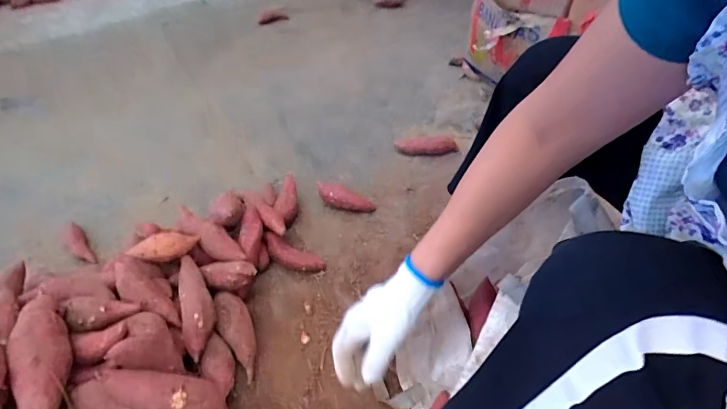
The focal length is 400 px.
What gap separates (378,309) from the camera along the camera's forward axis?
45.5 cm

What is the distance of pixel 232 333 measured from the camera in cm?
74.5

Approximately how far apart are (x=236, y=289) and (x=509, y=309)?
521mm

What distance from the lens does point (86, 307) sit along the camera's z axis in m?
0.661

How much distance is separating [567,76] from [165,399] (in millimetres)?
638

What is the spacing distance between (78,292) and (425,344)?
0.621m

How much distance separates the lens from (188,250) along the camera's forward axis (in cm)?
82.1

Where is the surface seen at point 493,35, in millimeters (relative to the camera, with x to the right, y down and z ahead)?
(497, -647, 1531)

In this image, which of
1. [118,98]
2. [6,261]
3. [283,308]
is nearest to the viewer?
[283,308]

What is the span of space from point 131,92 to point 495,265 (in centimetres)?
144.8

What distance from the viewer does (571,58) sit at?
36.8 cm

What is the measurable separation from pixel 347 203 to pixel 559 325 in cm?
81.9

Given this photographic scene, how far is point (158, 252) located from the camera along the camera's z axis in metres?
0.779

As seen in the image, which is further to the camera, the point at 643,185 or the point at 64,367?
the point at 64,367

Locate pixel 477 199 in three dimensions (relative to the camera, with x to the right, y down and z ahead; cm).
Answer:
(11.9, -0.5, 41.9)

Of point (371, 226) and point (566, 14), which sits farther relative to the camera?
point (566, 14)

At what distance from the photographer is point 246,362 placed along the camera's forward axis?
0.729 metres

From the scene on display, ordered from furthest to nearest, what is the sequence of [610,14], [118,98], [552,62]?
[118,98], [552,62], [610,14]

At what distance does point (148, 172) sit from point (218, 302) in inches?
25.88

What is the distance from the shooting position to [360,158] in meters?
1.267

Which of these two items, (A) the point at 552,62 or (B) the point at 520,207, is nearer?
(B) the point at 520,207

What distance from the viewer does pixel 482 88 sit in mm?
1738

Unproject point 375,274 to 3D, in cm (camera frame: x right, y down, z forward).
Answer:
(2.6, 15.8, 90.1)
